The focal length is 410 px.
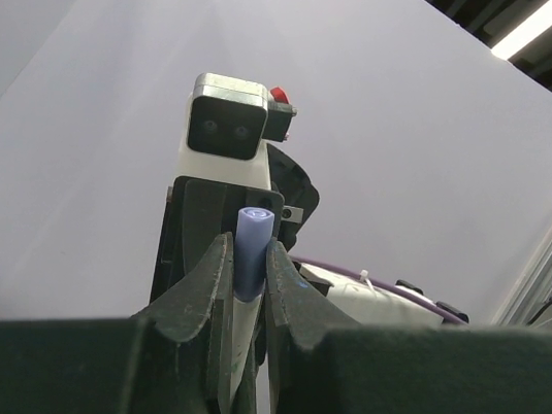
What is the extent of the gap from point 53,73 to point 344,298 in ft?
2.513

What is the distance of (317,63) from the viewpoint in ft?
2.629

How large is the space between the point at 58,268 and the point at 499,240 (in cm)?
83.4

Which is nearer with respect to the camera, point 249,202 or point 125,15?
point 249,202

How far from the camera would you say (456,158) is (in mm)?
785

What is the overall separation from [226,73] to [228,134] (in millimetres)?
611

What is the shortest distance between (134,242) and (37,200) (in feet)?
0.708

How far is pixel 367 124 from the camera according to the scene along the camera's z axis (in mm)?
788

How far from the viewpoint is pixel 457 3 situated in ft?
9.119

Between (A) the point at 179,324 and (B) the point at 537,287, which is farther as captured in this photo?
(B) the point at 537,287

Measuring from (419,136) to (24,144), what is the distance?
782 millimetres

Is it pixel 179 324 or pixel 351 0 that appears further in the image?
pixel 351 0

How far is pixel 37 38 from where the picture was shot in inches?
30.87

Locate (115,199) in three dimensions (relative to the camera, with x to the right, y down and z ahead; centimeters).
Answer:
(-31.3, -1.5, 76.9)

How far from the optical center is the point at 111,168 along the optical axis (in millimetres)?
777

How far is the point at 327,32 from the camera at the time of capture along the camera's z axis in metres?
0.809

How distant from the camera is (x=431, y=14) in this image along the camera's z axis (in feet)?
2.686

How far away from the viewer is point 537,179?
0.783m

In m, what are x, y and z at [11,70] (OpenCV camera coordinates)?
(-0.523, -0.271, 0.762)

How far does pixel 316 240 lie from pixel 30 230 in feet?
1.820

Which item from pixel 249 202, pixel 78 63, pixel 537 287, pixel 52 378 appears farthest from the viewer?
pixel 78 63

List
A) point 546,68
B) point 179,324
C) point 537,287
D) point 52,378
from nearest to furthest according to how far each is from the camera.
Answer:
point 52,378 → point 179,324 → point 537,287 → point 546,68

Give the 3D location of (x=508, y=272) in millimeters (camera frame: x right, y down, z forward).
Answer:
(424, 120, 759)
